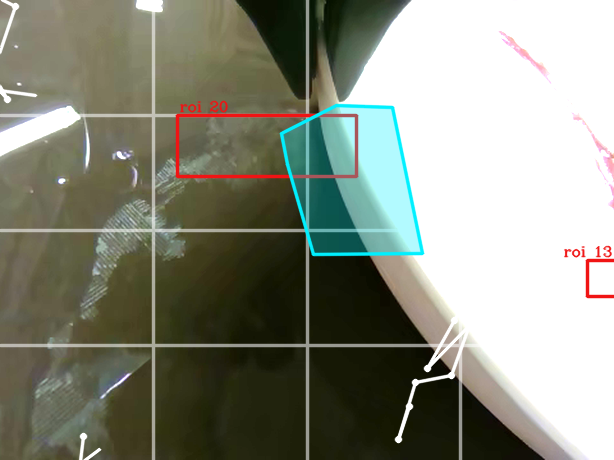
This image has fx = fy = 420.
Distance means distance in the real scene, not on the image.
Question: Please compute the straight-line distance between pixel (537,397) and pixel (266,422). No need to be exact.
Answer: 6 cm

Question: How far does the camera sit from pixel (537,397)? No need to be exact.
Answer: 9 cm

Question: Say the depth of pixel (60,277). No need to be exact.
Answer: 8 cm

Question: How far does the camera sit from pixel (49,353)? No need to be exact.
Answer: 7 cm

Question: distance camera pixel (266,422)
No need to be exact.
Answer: 7 cm

